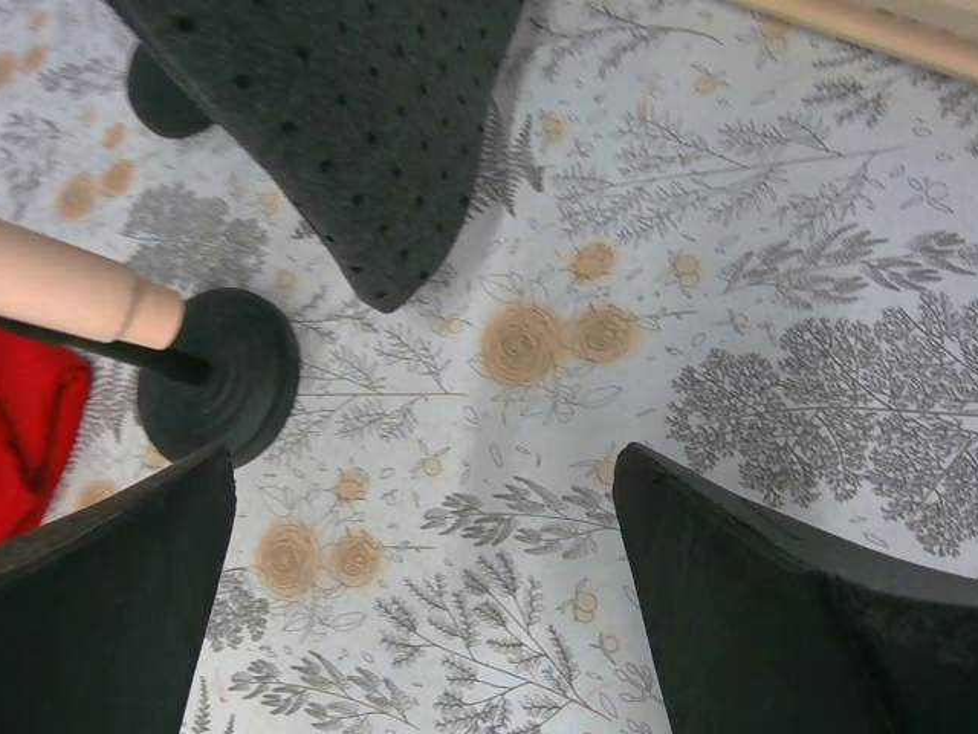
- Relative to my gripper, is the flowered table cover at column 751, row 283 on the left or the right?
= right
